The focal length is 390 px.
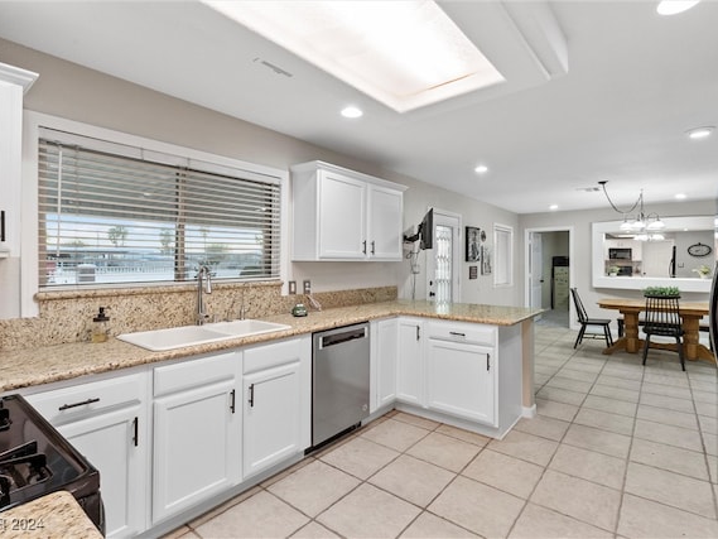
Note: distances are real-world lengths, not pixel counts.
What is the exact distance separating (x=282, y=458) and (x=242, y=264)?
139cm

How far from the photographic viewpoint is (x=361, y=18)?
1819 millimetres

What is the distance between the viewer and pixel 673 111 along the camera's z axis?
8.53 feet

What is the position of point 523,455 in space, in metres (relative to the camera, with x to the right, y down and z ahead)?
(1.10, 1.25, 2.54)

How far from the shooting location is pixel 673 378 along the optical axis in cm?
412

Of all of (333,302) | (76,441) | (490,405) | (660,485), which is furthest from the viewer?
(333,302)

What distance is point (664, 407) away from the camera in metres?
3.30

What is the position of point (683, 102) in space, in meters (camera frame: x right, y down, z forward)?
(2.15, -1.10, 2.46)

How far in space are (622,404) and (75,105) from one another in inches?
181

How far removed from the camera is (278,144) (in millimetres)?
3170

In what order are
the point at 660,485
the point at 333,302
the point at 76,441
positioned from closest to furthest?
1. the point at 76,441
2. the point at 660,485
3. the point at 333,302

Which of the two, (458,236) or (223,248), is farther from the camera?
(458,236)

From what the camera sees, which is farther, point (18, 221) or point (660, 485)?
point (660, 485)

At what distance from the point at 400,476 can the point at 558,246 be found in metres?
9.54

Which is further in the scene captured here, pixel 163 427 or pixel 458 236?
pixel 458 236

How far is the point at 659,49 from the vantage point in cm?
187

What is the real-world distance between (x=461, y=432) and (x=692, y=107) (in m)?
2.81

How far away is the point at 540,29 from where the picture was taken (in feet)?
5.30

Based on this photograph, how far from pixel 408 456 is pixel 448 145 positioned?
258cm

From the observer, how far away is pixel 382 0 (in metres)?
1.69

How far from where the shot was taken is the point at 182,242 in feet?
8.57

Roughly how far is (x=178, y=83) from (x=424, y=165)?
8.44 ft

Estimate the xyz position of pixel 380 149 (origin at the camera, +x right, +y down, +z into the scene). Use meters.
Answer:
(0.21, -1.13, 3.62)
